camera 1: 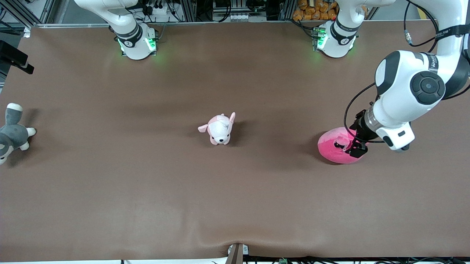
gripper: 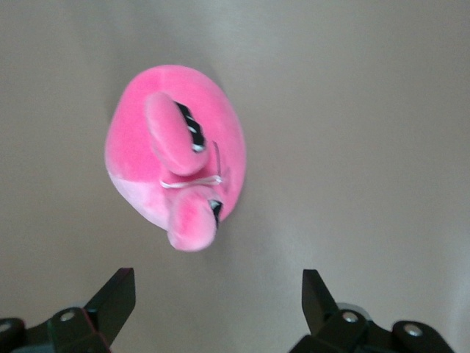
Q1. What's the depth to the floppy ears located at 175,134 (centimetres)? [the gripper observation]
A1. 19.8 centimeters

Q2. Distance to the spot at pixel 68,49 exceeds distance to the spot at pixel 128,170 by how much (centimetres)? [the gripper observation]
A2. 11.4 centimeters

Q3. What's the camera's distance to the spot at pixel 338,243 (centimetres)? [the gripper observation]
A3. 41.6 centimeters

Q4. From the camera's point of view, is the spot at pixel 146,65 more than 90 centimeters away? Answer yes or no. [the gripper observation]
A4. no

